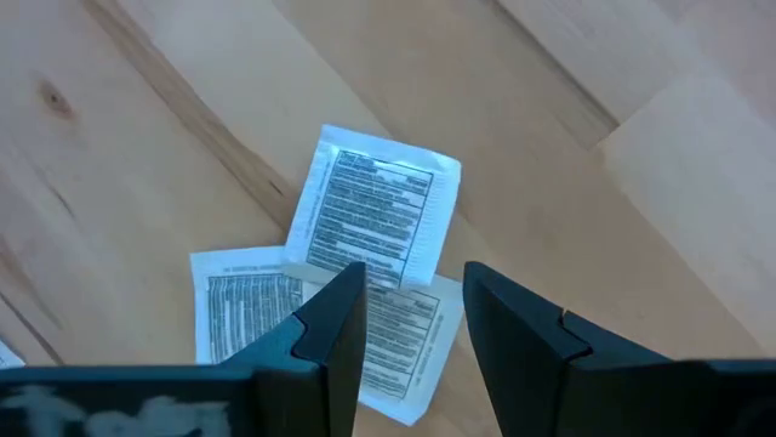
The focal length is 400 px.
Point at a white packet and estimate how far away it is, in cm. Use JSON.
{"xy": [376, 206], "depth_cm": 13.4}
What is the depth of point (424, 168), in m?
0.132
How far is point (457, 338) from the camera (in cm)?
14.1
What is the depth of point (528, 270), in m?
0.135
